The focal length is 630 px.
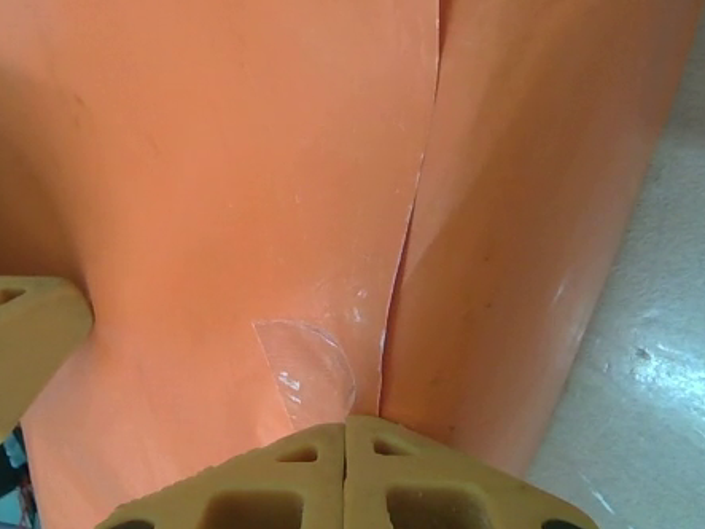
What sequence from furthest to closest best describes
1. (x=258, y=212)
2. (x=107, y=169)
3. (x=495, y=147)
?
(x=107, y=169) → (x=258, y=212) → (x=495, y=147)

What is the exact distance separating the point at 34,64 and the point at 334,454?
103 mm

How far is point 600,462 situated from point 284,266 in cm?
9.9

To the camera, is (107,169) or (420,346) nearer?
(420,346)

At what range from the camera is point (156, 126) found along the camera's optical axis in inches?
4.34

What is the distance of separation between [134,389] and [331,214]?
8.9 cm

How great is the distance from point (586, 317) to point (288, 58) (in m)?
0.09

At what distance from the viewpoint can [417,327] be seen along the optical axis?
0.09m

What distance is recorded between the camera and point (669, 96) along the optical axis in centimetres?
10.8

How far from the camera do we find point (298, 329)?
3.99 inches

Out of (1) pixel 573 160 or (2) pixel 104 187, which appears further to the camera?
(2) pixel 104 187

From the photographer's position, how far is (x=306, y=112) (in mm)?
86

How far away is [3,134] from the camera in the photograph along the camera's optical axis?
146 millimetres

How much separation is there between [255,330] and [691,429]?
0.309ft

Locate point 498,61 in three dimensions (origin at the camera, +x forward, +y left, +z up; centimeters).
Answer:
(7.1, -1.7, 2.3)

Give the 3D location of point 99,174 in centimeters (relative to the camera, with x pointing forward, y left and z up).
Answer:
(12.8, 5.2, 1.9)

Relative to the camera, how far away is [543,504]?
69 mm

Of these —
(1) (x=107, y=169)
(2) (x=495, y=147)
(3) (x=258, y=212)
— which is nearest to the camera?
(2) (x=495, y=147)

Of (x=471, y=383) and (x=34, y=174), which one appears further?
(x=34, y=174)

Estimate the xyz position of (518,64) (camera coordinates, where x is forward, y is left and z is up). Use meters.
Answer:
(0.071, -0.019, 0.023)

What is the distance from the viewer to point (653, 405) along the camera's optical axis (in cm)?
13.8

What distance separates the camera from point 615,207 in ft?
0.36

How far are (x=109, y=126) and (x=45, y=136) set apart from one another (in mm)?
26
